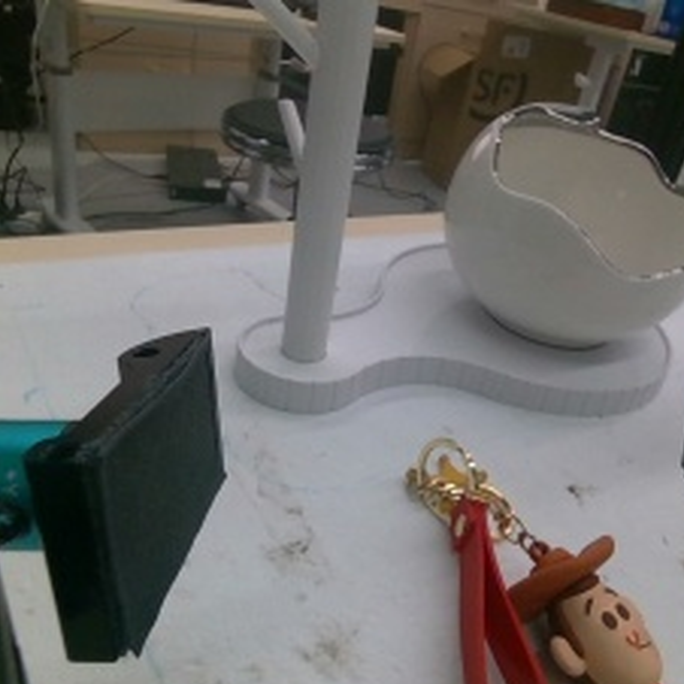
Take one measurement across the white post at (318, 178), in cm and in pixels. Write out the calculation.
True size ≈ 1.9 cm
Endpoints: (300, 177), (348, 182)
Size in the image = sqrt((348 - 300)^2 + (182 - 177)^2) = 48 px
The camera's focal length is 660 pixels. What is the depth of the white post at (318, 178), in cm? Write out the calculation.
Depth = focal length * true size / size in the image = 660 * 1.9 / 48 = 26.1 cm
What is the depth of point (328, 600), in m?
0.20
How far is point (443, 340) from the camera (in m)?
0.33
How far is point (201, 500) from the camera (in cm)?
9.3
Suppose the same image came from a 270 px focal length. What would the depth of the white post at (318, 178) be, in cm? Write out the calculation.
Depth = focal length * true size / size in the image = 270 * 1.9 / 48 = 10.7 cm
